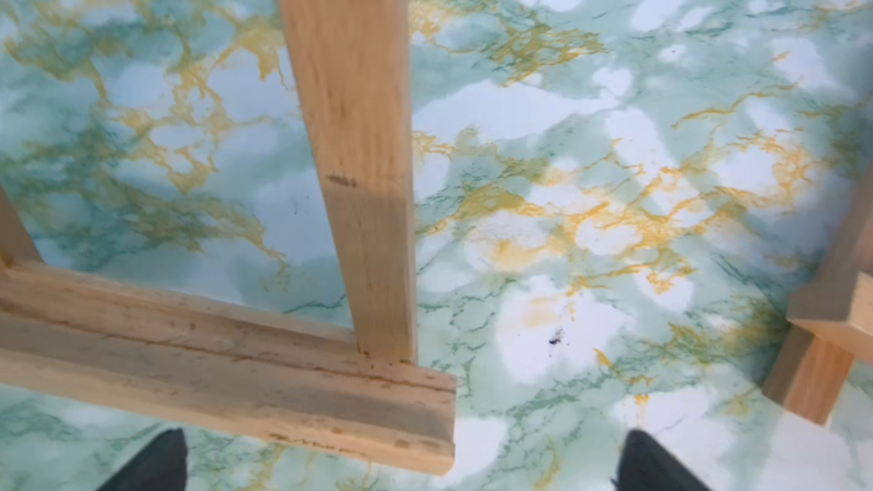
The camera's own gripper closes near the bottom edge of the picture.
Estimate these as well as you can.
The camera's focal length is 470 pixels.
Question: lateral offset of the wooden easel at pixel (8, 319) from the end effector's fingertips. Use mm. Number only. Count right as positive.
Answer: -121

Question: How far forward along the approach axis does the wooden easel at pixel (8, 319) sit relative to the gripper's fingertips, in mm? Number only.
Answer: 53

